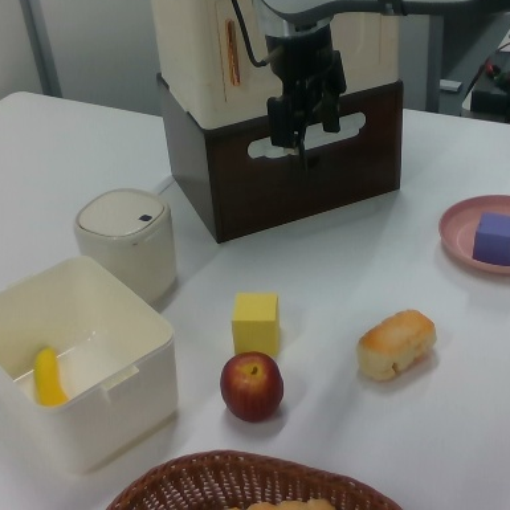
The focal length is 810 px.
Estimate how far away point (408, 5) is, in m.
0.690
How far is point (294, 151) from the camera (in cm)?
95.0
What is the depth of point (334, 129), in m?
1.031
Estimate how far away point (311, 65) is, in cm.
90.6
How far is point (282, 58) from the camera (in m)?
0.908
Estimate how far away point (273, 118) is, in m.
0.919
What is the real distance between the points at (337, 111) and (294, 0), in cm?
29.8
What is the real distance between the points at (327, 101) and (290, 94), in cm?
10.6
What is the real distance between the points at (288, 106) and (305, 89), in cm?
4.4
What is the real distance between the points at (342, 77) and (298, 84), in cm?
10.7
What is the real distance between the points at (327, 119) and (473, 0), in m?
0.382
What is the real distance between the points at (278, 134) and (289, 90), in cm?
5.2
